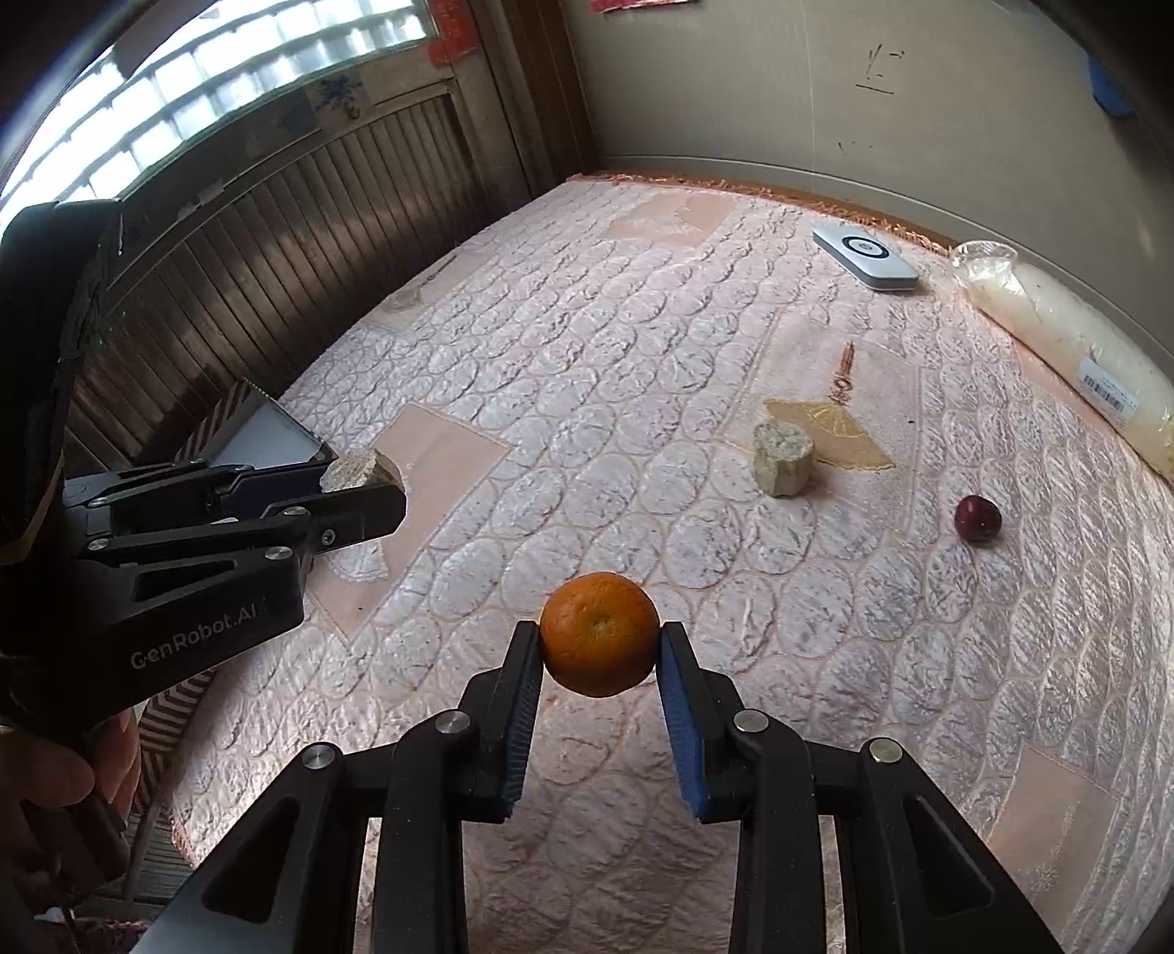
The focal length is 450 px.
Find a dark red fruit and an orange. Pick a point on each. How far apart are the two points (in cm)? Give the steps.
Dark red fruit: pixel (976, 518), depth ≈ 15.1 cm
Orange: pixel (601, 624), depth ≈ 11.2 cm
Gap across the image ≈ 17.6 cm
Depth gap = 15.1 - 11.2 = 3.9 cm
Total distance = sqrt(gap across the image^2 + depth gap^2) = sqrt(17.6^2 + 3.9^2) = 18.0 cm
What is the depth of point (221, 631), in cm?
6.6
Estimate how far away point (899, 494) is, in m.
0.182
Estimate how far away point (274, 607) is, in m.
0.079
